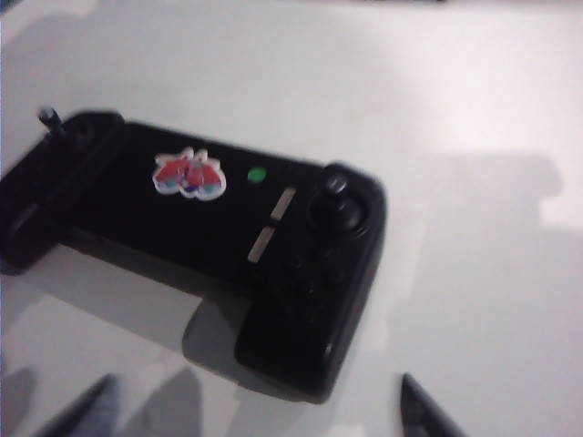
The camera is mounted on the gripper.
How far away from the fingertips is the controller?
109 mm.
